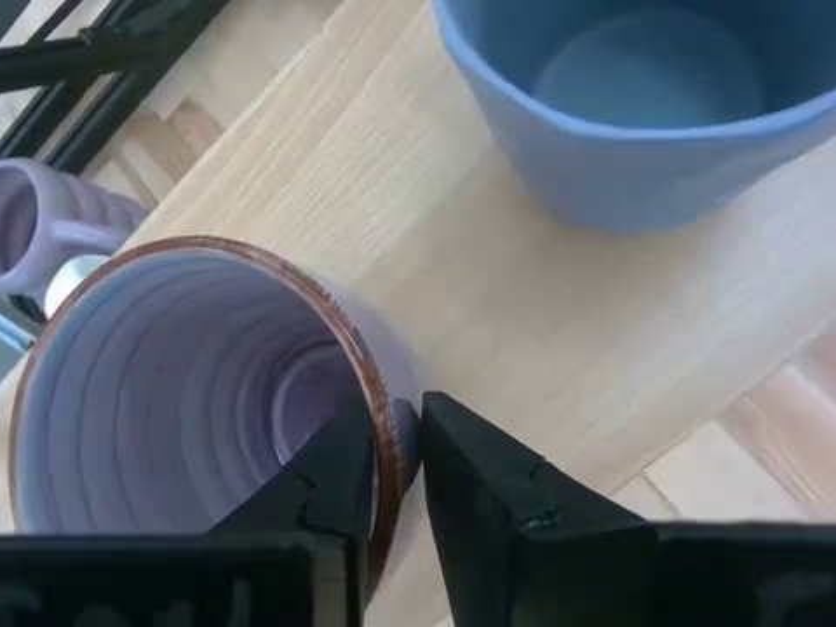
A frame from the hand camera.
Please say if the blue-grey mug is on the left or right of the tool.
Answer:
right
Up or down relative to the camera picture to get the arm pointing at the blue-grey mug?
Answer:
up
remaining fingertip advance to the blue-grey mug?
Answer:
9 centimetres
